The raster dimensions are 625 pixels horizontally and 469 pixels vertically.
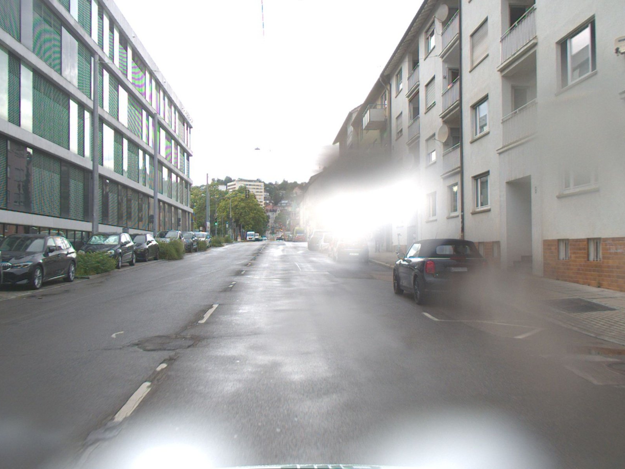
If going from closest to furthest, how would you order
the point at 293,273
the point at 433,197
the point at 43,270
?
the point at 43,270
the point at 293,273
the point at 433,197

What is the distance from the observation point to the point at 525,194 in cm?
2119

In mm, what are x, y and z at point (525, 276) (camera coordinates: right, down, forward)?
(6212, 1165, 18550)

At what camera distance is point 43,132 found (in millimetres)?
31160

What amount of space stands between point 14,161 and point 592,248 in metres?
23.5

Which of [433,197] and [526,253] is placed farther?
[433,197]

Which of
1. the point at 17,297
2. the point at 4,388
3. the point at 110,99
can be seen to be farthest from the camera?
the point at 110,99

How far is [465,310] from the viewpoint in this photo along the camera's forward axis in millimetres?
13362

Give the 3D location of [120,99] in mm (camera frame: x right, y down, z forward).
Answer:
(-14186, -9502, 46104)

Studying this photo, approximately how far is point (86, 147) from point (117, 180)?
646 cm

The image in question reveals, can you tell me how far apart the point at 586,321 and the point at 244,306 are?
6367mm

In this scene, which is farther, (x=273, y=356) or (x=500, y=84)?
(x=500, y=84)

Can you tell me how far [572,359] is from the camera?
25.7 feet

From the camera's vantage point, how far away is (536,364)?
7.53 metres

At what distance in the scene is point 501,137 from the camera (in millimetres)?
22396

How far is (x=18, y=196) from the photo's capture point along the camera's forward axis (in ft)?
92.1

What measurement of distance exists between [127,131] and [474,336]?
138 feet

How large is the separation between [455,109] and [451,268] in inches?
622

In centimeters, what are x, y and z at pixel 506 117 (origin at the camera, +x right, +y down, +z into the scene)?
(677, -390, 2222)

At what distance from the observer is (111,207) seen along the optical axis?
43.6 metres

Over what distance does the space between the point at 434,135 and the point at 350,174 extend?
31572 millimetres

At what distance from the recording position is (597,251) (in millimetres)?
16130
